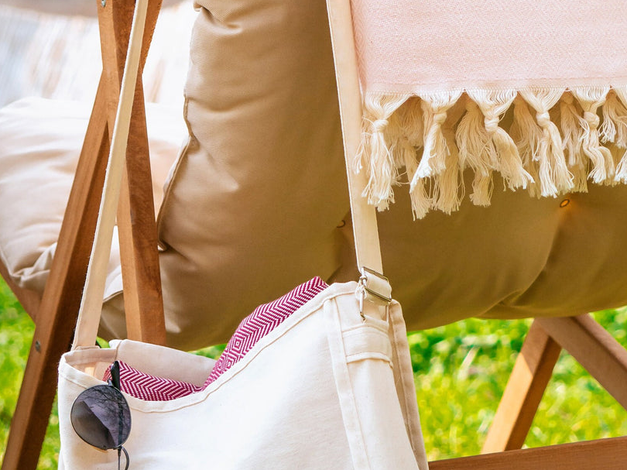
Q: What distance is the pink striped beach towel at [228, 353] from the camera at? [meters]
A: 1.43 m
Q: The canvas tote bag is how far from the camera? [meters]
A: 1.35 m
